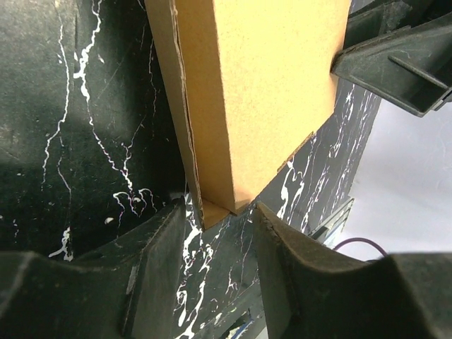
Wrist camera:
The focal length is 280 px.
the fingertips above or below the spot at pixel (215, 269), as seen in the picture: Above.
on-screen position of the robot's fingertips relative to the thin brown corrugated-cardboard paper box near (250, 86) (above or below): Below.
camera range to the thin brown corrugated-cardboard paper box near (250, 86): 4 in.
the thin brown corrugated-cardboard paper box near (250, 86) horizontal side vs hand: Right.
